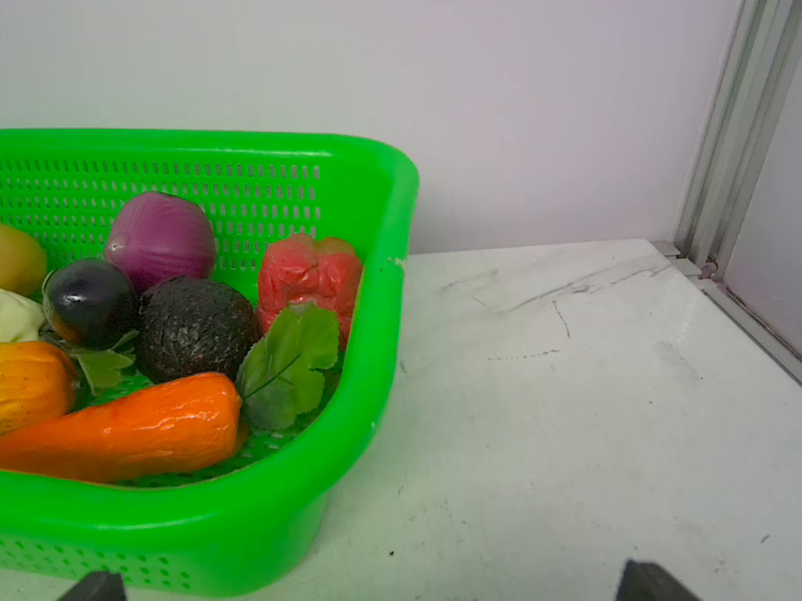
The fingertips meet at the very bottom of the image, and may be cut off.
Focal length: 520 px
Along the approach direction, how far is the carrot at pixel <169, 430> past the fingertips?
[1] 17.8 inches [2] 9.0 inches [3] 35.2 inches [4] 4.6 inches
[4]

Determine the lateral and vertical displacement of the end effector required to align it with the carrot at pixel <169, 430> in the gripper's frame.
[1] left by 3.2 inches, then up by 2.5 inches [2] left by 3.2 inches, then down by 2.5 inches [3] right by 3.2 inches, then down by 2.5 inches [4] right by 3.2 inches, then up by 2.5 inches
[2]

